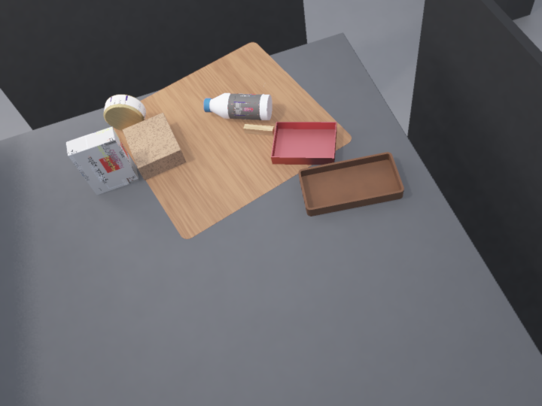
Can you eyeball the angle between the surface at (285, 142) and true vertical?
around 90°
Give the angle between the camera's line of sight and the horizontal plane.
around 56°
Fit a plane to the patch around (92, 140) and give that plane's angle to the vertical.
around 90°
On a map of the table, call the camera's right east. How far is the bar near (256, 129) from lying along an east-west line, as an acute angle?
around 13°
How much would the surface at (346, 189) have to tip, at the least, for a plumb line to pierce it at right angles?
around 0°
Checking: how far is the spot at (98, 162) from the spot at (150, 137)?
around 5.0 inches
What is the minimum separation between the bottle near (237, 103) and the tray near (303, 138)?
around 0.8 inches
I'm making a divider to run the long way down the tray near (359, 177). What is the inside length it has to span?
around 6.8 inches
